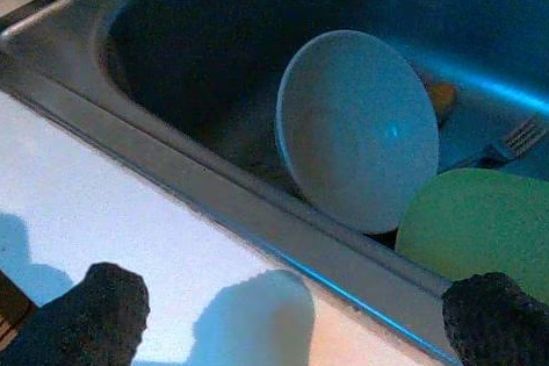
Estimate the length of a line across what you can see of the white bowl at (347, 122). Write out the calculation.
Actual size ≈ 14.4 cm
Endpoints: (283, 76), (426, 180)
Size in pixels = sqrt((426 - 283)^2 + (180 - 76)^2) = 177 px
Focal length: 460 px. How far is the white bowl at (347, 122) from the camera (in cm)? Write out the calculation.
Depth = focal length * actual size / size in pixels = 460 * 14.4 / 177 = 37.4 cm
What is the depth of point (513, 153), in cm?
40.6
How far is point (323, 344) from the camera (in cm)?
14.3
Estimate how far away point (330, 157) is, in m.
0.362
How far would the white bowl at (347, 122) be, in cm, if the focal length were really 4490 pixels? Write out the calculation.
Depth = focal length * actual size / size in pixels = 4490 * 14.4 / 177 = 365.3 cm
